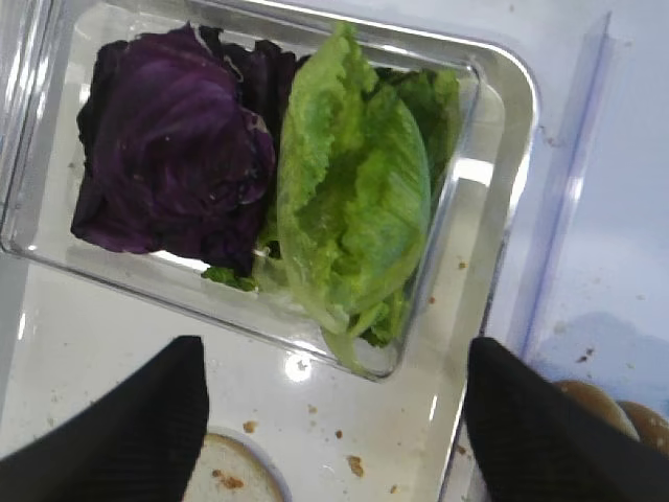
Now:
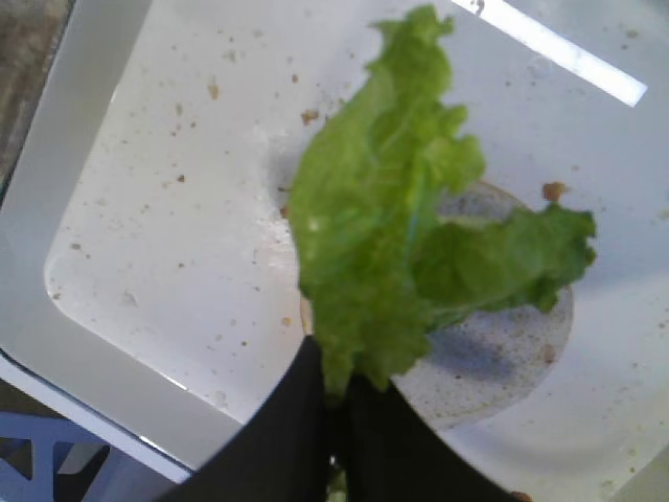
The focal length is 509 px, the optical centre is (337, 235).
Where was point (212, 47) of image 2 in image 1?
[44, 396]
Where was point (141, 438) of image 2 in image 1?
out of view
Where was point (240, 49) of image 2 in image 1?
[59, 393]
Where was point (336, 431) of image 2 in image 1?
on the gripper
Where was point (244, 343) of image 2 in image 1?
out of view
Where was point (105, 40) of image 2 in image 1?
out of view
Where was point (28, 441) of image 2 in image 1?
out of view
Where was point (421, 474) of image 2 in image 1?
on the gripper
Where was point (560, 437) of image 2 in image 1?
out of view
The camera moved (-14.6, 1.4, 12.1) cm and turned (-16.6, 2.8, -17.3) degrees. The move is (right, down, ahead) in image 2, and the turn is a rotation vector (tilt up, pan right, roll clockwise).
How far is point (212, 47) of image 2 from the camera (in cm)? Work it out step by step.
Match in image 1: (44, 396)
Lens distortion: small
Corrected for the turn = (44, 396) rotated by (16.6, -2.8, 17.3) degrees = (4, 151)
Parallax in x = 4 - 212 = -208 px
Pixels from centre = 4 - 337 = -333 px
Depth = (focal length × move right - pixels from centre × move ahead) / parallax = (509 × (-14.6) - (-333) × 12.1) / (-208) = (-7431.4 - (-4029.3)) / (-208) = -3402.1 / (-208) = 16.4 cm
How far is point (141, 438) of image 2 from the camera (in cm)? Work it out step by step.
Match in image 1: out of view, so can't triangulate
Estimated depth ≈ 19.1 cm
